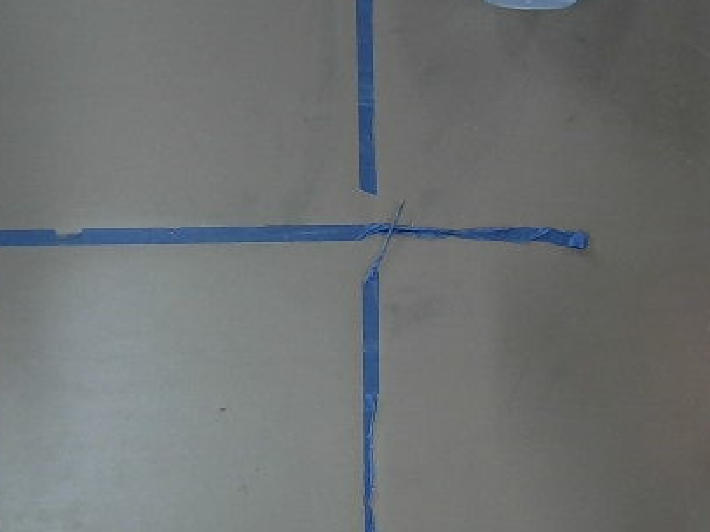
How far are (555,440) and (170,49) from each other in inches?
13.26

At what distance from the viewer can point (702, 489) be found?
508 millimetres

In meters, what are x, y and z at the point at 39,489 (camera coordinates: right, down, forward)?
(-0.198, 0.140, 0.510)

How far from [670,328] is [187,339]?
30.3 cm

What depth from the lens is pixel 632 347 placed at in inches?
19.79

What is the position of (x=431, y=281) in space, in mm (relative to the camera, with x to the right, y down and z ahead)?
(48, 10, 501)

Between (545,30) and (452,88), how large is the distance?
2.58 inches

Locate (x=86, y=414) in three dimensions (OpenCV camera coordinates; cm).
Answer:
(-16.6, 9.2, 50.7)

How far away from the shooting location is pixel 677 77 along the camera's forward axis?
49.3 cm

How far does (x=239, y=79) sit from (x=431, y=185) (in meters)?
0.131

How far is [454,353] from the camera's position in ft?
1.651

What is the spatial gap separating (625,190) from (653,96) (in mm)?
59

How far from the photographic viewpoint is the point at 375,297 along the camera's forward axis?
50.1 centimetres

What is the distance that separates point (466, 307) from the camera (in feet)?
1.646

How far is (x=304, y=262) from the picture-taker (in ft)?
1.642

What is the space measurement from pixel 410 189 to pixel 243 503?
22.4 centimetres

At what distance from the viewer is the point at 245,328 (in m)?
0.503

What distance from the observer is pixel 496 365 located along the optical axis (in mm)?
503
